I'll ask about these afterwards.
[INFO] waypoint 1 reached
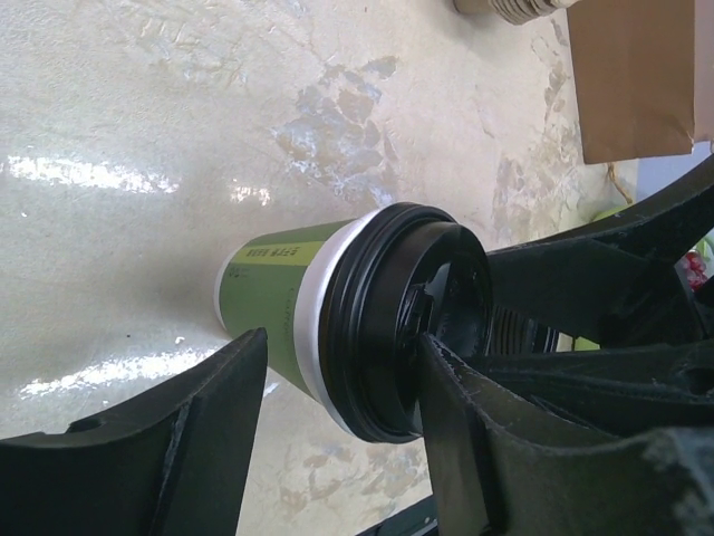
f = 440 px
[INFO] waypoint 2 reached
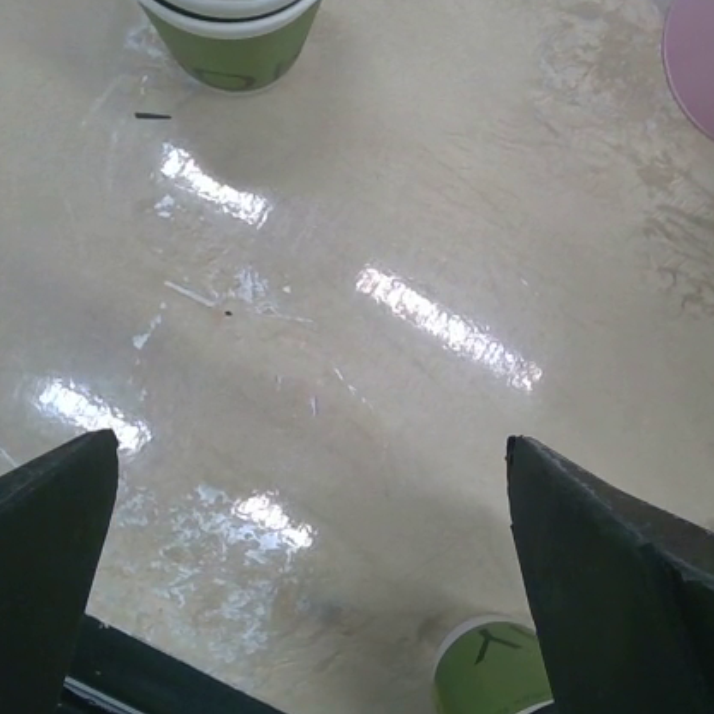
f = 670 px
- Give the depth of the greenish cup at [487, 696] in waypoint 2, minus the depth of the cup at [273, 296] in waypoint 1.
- 4.2 in
